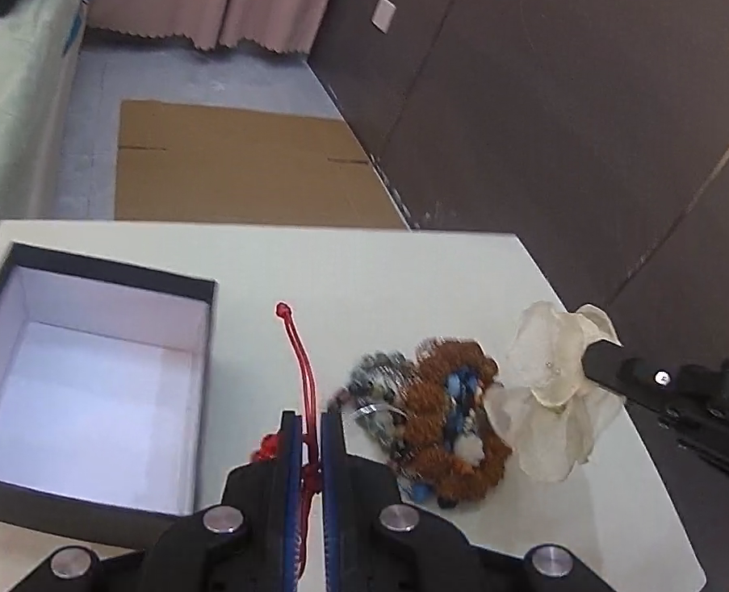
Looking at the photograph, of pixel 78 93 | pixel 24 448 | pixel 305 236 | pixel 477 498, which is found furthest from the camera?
pixel 78 93

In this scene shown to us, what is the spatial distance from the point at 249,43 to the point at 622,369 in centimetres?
191.3

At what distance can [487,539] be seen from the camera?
0.254 metres

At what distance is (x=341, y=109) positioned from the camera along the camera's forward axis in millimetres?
1543

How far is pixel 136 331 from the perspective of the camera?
241mm

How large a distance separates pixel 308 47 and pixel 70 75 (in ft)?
3.247

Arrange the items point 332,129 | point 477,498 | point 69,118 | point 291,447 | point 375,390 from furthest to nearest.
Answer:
point 332,129
point 69,118
point 375,390
point 477,498
point 291,447

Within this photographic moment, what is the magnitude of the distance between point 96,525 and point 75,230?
208 millimetres

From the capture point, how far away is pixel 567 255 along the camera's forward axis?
83.3 cm

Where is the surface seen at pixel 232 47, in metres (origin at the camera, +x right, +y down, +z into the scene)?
(-0.441, -0.868, 1.524)

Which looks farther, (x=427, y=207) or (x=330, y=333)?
(x=427, y=207)

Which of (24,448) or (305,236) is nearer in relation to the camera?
(24,448)

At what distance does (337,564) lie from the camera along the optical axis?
74 millimetres

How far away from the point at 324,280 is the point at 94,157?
941mm

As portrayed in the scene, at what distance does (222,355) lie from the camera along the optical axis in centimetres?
27.3

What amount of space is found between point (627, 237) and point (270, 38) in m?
1.389

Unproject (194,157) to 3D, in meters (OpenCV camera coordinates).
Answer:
(-0.411, -0.341, 1.130)

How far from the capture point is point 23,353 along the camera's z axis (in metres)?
0.216

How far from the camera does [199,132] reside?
1.206 metres

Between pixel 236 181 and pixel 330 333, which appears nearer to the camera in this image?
pixel 330 333

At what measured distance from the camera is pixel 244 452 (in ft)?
0.786

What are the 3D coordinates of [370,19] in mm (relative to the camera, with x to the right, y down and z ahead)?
(36, -842, 1350)

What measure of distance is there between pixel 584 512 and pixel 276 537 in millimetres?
286
